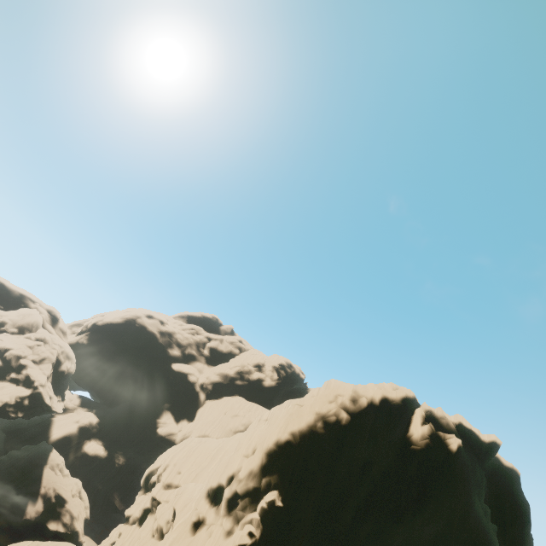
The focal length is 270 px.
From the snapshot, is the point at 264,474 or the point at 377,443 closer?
the point at 264,474

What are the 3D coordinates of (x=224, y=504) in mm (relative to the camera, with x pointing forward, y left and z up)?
(23531, 4155, -19965)

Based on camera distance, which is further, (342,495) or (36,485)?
(36,485)

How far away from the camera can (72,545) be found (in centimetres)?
3672

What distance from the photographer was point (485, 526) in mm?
22031

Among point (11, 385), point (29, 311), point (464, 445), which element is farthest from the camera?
point (29, 311)

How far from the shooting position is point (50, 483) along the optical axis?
49000mm

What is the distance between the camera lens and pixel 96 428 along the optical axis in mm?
79062

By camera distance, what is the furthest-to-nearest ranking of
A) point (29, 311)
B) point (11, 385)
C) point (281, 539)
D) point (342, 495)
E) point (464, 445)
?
1. point (29, 311)
2. point (11, 385)
3. point (464, 445)
4. point (342, 495)
5. point (281, 539)

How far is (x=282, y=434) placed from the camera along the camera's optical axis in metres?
22.8

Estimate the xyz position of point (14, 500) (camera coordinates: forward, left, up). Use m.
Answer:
(44.03, 41.62, -36.67)

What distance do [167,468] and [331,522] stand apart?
26479 millimetres

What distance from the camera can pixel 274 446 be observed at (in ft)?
74.5

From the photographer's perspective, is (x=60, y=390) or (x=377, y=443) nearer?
(x=377, y=443)

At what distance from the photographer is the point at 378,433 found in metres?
24.4

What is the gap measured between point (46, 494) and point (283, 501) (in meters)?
53.1

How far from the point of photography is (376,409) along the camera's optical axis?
80.0ft

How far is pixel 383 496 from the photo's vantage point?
20250 mm

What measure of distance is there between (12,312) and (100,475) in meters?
48.1

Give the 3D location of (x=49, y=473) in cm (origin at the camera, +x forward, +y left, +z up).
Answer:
(5088, 4173, -3744)

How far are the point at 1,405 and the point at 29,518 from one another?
18747mm

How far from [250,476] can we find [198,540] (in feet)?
23.1

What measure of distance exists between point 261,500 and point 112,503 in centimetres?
7255
